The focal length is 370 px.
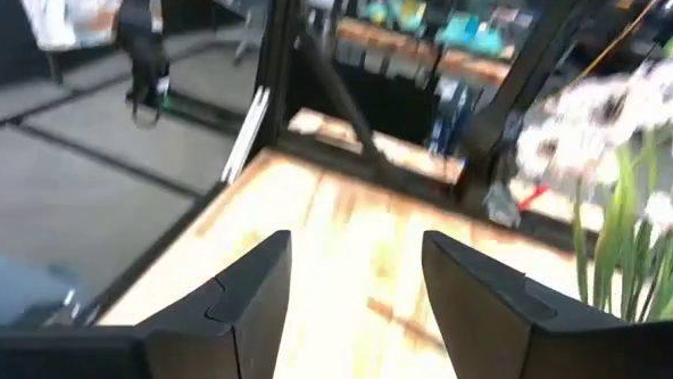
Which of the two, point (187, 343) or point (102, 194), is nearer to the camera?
point (187, 343)

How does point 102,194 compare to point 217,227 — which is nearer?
point 217,227

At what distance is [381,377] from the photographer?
0.367 m

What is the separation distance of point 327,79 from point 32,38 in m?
2.502

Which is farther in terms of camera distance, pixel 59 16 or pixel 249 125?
pixel 59 16

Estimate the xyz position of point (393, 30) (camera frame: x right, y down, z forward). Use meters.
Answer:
(0.252, -0.699, 1.614)

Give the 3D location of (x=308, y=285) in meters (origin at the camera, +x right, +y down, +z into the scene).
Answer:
(-0.033, 0.113, 0.437)

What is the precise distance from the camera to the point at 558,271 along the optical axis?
0.557 metres

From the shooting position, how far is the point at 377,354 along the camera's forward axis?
386mm

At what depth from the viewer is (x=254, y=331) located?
67mm

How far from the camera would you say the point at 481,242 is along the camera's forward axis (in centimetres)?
57.0

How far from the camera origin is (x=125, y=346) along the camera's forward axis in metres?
0.033

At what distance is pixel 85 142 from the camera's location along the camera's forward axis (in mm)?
1915

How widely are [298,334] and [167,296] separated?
143mm

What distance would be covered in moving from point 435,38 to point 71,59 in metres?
2.372

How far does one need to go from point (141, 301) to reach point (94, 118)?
2173 mm

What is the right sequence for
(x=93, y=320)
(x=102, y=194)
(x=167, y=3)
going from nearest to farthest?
(x=93, y=320) < (x=102, y=194) < (x=167, y=3)

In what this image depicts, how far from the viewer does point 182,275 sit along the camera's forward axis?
0.409 metres

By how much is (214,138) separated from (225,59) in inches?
113.93

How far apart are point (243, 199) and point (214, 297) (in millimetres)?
481

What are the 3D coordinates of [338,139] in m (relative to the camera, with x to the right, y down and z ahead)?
(0.003, -0.095, 0.700)

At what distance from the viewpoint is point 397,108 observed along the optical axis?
5.288ft

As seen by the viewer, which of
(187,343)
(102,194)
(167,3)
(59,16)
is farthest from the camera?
(167,3)
